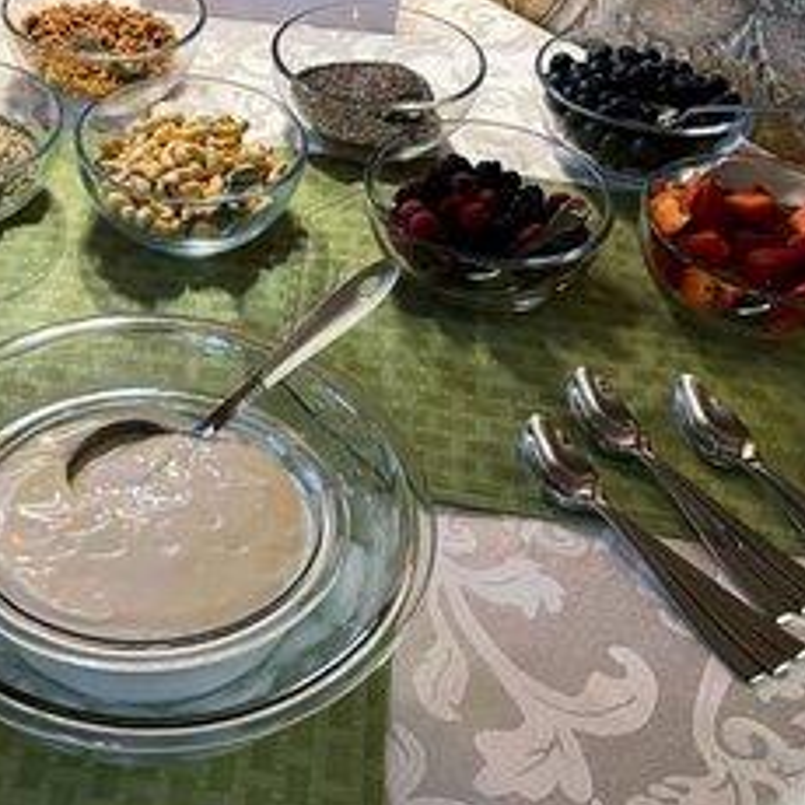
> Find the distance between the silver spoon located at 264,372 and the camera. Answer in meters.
It's roughly 0.843 meters from the lens.
